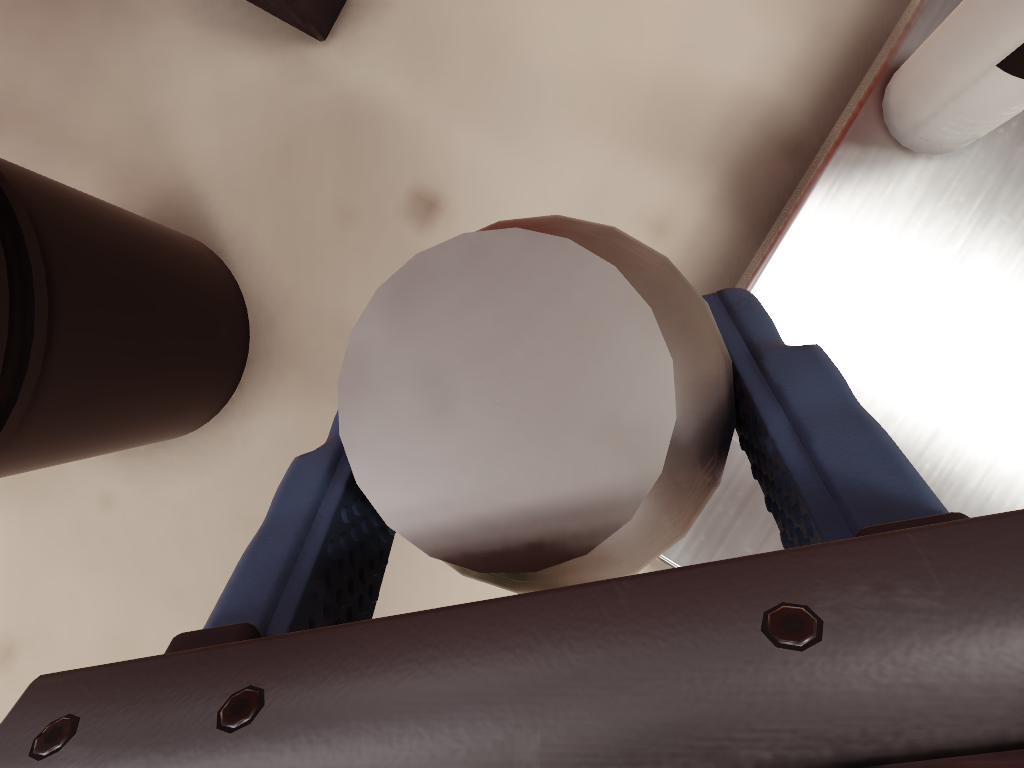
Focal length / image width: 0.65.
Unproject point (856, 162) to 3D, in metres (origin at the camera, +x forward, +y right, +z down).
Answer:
(0.429, 0.217, -0.140)

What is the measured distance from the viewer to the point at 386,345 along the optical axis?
9.1cm

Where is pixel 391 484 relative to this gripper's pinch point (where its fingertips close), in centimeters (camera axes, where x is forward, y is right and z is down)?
(-6.2, -2.5, 1.6)

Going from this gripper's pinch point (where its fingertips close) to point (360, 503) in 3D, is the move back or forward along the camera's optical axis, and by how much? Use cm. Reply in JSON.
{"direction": "back", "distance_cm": 3.3}

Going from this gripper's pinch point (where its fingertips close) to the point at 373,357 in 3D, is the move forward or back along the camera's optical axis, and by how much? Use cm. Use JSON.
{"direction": "back", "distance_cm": 6.1}

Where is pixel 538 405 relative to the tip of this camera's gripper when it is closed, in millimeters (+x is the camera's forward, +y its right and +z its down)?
(-66, -5, 6)

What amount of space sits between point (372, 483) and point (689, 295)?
60 millimetres

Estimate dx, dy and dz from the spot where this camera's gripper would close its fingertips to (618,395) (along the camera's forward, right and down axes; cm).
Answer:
(-6.7, 0.5, 0.4)

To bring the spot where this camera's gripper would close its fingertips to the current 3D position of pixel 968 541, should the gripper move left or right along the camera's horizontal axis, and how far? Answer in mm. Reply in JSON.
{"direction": "right", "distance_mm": 30}

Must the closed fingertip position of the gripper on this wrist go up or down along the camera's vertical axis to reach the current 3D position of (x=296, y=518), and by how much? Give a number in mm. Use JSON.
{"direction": "down", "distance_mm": 25}

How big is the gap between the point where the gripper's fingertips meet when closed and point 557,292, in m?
0.066

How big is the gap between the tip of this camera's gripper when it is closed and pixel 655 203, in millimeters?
410

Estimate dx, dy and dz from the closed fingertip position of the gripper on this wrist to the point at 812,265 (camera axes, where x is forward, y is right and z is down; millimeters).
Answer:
(281, 183, -73)

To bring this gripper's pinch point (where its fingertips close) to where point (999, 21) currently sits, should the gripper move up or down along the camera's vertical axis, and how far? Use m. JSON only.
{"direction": "up", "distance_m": 0.158}

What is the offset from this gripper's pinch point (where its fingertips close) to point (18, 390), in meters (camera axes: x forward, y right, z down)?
(0.192, -0.259, 0.006)

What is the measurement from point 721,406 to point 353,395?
0.194ft

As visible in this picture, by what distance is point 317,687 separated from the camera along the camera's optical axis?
0.064m

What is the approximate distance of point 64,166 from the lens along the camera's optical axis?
59.9 centimetres

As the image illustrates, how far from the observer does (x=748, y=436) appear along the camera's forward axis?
11.3 cm

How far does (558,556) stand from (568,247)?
0.039m
